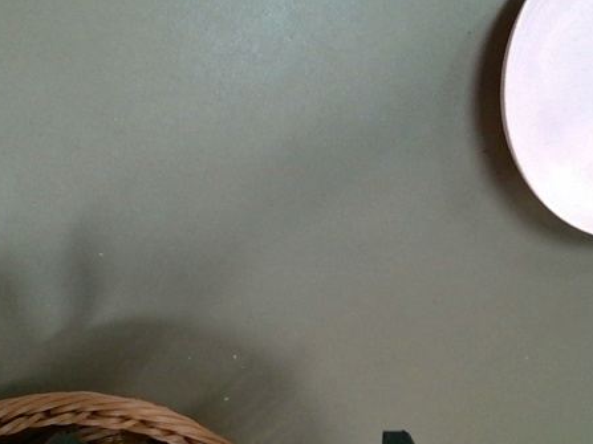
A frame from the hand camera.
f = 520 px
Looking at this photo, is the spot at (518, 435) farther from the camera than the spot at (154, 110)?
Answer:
yes
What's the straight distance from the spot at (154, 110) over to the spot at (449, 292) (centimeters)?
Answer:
22.1
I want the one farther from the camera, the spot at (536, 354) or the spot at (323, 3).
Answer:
spot at (536, 354)
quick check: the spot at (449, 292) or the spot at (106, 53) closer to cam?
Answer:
spot at (106, 53)
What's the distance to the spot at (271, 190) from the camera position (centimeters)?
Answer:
31.4
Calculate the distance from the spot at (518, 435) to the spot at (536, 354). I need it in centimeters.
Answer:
6.3
